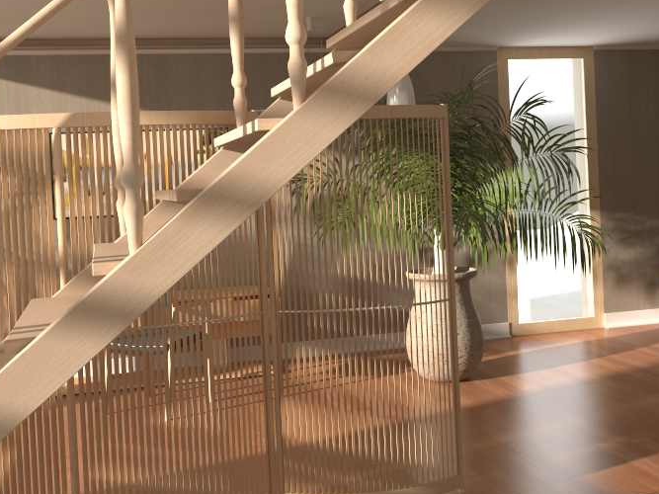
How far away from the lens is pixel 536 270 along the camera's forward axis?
7389 mm

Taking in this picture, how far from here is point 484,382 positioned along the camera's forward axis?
5.78 m

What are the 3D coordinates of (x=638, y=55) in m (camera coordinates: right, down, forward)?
(2.67, -1.65, 7.50)

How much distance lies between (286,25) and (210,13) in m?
0.72

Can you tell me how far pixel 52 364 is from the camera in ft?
6.71

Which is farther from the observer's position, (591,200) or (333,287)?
(591,200)

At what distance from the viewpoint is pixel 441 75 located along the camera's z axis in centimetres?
706

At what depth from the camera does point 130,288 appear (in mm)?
2080

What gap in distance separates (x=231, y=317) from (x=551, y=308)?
4.70 metres

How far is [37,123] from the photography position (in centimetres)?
304

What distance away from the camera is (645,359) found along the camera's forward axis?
626 centimetres

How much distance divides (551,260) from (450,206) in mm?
4147

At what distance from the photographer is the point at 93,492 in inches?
125

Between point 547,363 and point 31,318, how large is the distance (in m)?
4.55

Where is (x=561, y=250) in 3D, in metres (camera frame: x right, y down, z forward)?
(1.96, 0.03, 7.44)

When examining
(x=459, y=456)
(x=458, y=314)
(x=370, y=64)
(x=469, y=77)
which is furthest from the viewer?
(x=469, y=77)

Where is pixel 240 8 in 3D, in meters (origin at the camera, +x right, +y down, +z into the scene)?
(-0.31, -0.84, 3.03)

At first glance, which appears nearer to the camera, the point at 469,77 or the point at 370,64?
the point at 370,64

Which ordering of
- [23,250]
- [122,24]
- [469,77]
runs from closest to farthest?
[122,24] → [23,250] → [469,77]

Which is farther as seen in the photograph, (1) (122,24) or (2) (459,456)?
(2) (459,456)

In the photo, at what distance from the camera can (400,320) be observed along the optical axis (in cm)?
709

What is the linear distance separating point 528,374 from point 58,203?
3.81m

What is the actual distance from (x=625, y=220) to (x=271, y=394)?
16.5 feet
